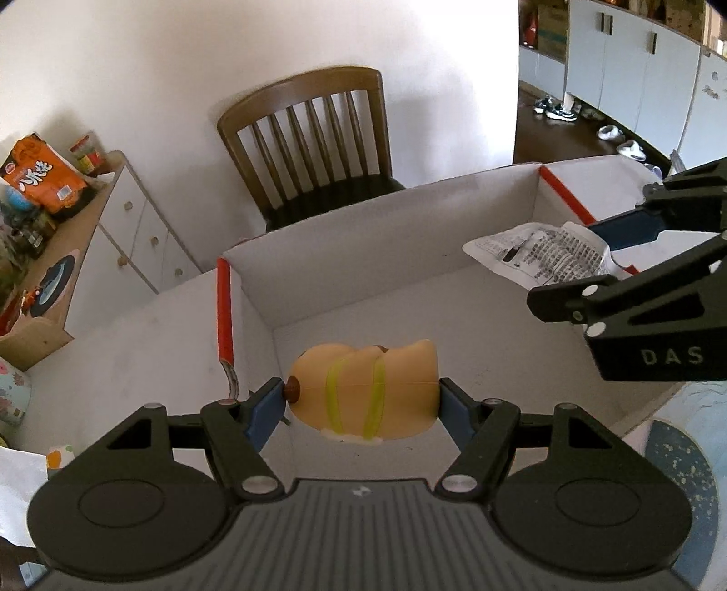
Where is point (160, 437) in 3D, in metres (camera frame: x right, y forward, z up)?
(-0.051, 0.071, -0.034)

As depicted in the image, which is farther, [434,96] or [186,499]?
[434,96]

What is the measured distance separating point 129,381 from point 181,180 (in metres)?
0.75

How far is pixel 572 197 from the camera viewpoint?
0.718ft

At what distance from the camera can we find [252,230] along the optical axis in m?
1.09

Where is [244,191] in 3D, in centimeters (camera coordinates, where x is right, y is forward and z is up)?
(-35.9, 97.8, 34.5)

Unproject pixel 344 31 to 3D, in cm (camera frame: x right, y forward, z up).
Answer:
(-4.2, 69.2, 71.8)

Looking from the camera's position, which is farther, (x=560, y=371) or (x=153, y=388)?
(x=153, y=388)

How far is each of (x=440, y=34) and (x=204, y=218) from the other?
93.1 cm

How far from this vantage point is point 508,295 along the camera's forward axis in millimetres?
300

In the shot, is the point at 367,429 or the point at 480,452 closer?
the point at 480,452

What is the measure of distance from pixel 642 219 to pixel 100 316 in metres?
0.72

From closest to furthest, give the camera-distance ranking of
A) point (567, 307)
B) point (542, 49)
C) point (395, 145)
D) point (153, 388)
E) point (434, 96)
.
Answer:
point (567, 307)
point (153, 388)
point (434, 96)
point (395, 145)
point (542, 49)

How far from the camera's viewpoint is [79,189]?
56.4cm

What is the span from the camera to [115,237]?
0.61m

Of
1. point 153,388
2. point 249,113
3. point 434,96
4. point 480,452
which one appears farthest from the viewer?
point 434,96

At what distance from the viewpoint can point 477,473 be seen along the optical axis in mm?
63

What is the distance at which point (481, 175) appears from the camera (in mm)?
244

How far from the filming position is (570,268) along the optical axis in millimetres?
155

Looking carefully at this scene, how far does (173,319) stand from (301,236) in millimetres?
221

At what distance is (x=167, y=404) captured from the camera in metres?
0.30

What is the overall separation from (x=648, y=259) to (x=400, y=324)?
313 millimetres

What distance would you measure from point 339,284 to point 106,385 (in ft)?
1.04
